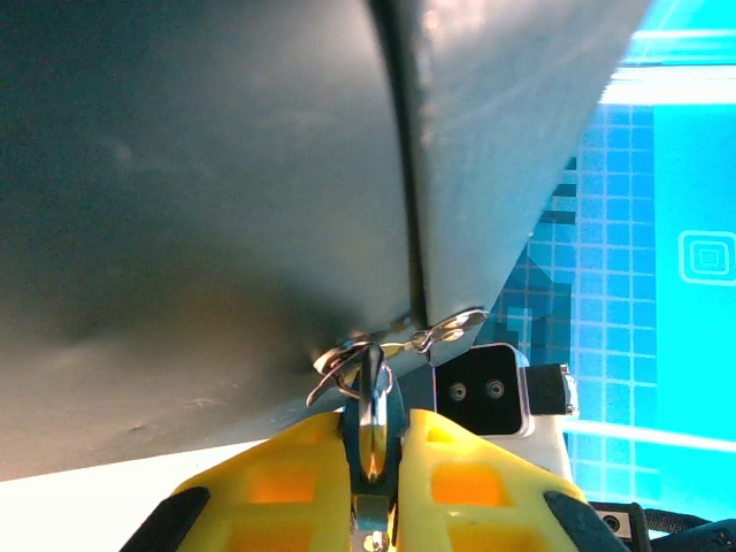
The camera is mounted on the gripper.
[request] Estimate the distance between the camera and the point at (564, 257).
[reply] The distance between the lens and the point at (564, 257) is 0.645m.
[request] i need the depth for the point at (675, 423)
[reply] Measured from the camera, the point at (675, 423) is 0.574m away.
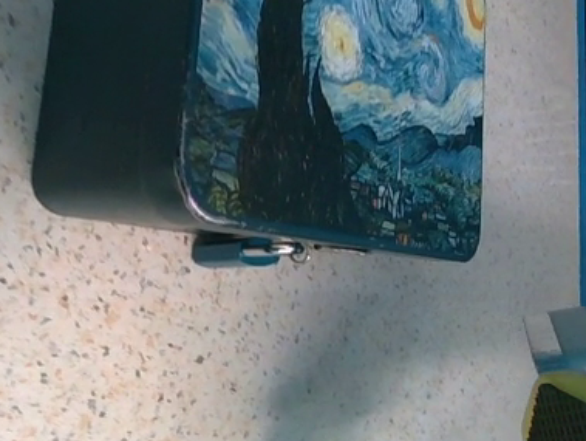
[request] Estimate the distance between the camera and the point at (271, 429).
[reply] The distance between the lens and the point at (271, 429) is 0.276m.
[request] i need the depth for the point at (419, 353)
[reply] Measured from the camera, the point at (419, 353) is 0.388m away.
